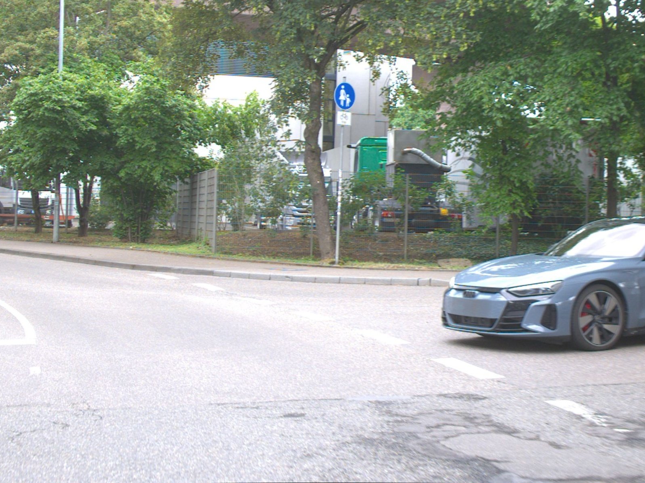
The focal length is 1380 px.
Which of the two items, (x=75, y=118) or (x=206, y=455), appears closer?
(x=206, y=455)

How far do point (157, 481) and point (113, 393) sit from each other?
13.2ft

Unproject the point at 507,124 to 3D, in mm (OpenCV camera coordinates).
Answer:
(4251, -2668, 31745)

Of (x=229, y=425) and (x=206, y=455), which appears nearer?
(x=206, y=455)

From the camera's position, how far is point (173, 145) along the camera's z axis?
39.6 meters

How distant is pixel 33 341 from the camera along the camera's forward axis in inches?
624

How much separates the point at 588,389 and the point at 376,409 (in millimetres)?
2156

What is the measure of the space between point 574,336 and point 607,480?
6372 mm

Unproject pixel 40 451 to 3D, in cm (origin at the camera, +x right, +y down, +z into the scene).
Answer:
(-180, 133, 883)

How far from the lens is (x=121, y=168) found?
132 ft

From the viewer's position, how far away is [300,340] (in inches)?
628

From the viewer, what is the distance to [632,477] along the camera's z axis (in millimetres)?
7861

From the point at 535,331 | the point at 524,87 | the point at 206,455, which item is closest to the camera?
the point at 206,455

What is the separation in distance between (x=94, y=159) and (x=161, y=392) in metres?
28.7

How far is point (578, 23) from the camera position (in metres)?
29.2

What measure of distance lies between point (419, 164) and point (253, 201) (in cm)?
602

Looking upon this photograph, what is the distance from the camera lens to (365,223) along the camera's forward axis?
36.2 metres

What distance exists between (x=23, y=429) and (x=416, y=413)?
288cm

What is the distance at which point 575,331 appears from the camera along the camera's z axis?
14.1 meters

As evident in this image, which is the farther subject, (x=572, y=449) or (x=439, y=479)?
(x=572, y=449)

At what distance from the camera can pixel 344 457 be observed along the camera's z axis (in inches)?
339

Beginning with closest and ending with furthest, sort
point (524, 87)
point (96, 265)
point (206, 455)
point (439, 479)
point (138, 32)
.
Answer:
point (439, 479) → point (206, 455) → point (524, 87) → point (96, 265) → point (138, 32)

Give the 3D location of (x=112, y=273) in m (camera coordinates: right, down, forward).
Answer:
(-4.39, 0.67, 28.85)
